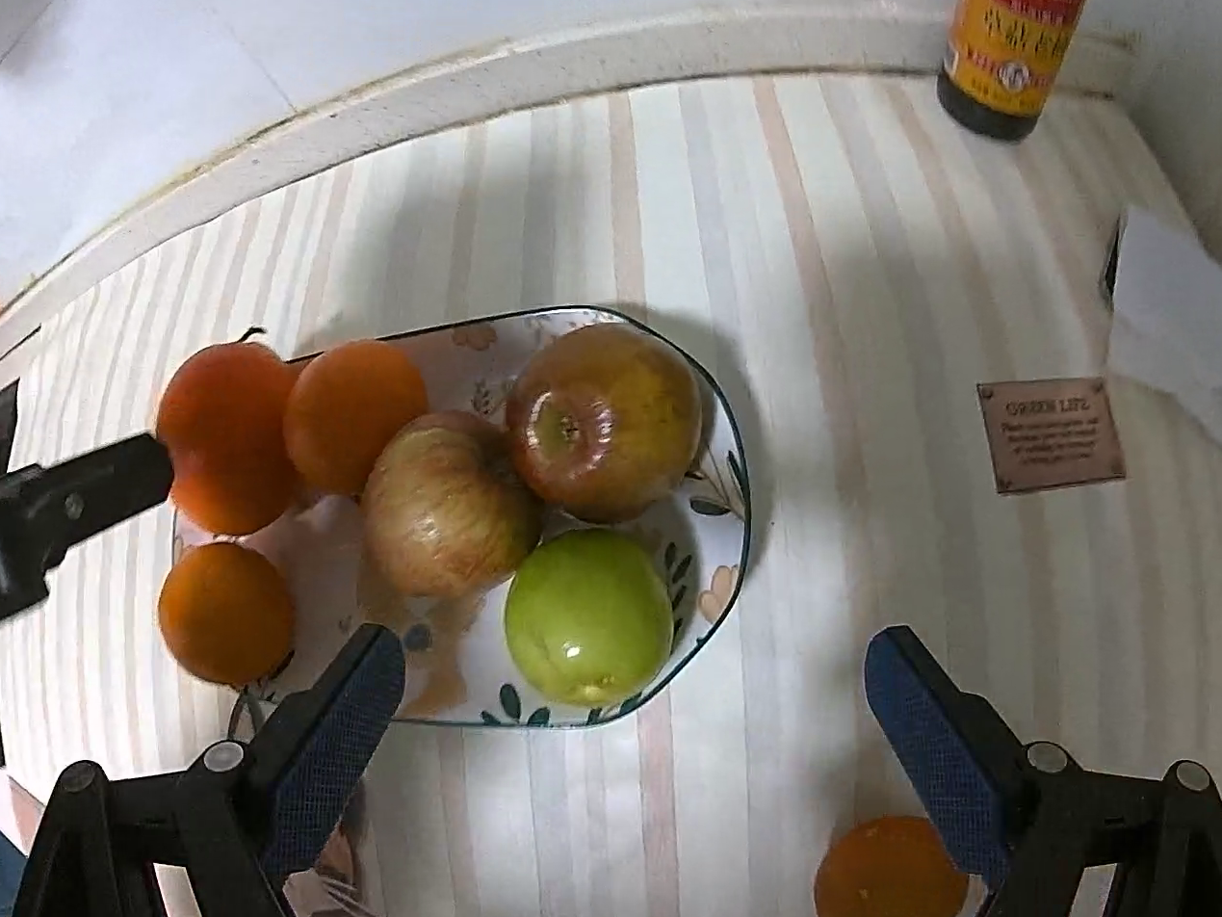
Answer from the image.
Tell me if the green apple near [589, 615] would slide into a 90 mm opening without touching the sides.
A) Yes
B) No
A
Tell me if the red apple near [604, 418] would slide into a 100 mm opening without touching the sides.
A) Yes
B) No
A
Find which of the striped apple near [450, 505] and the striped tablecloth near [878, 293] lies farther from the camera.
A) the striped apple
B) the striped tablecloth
B
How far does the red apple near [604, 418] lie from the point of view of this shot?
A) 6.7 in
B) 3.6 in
A
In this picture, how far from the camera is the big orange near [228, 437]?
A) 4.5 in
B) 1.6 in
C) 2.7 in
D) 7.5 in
D
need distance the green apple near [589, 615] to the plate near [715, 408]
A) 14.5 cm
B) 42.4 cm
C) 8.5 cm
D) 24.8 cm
C
